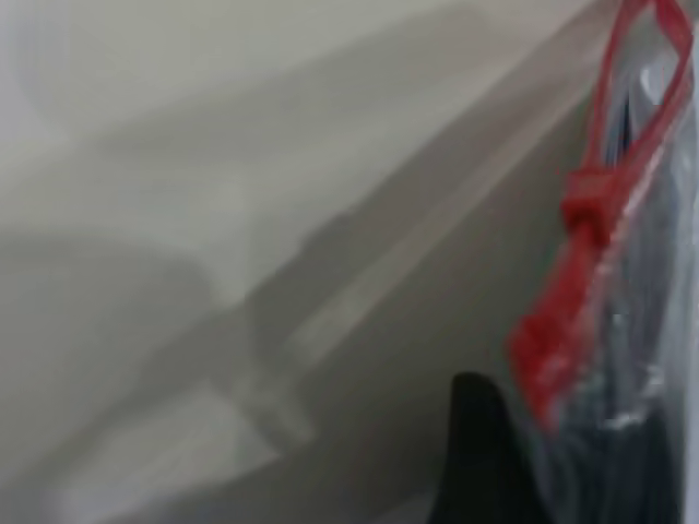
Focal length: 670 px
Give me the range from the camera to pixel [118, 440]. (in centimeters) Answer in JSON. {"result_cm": 10.6}
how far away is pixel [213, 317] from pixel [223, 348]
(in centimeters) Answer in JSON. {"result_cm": 0.6}
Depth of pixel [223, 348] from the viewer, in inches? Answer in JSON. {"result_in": 4.6}
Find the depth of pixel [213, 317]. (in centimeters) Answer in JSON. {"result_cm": 11.5}
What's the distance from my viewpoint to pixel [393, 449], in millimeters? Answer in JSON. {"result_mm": 126}
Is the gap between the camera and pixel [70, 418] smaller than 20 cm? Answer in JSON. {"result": true}
